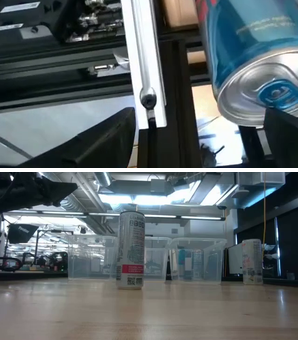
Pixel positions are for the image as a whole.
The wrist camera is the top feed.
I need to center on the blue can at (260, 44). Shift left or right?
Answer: right
